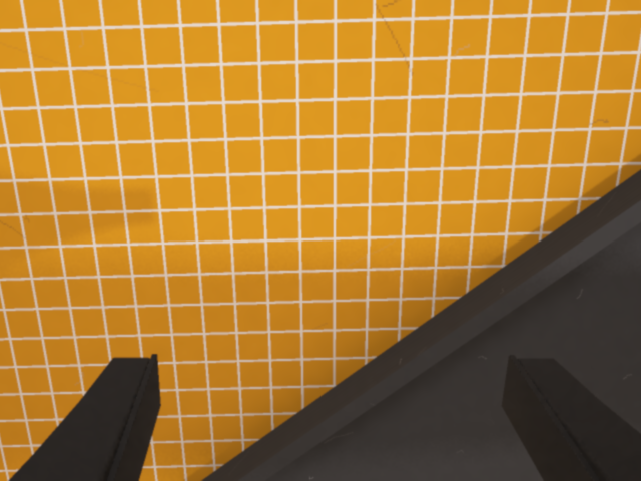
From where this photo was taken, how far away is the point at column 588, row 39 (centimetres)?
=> About 21.6 cm
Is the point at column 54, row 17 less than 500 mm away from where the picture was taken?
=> Yes
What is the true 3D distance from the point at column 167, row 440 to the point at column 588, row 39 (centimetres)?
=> About 21.7 cm
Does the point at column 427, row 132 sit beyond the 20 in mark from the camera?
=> No
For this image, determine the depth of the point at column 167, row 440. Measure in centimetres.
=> About 26.2 cm
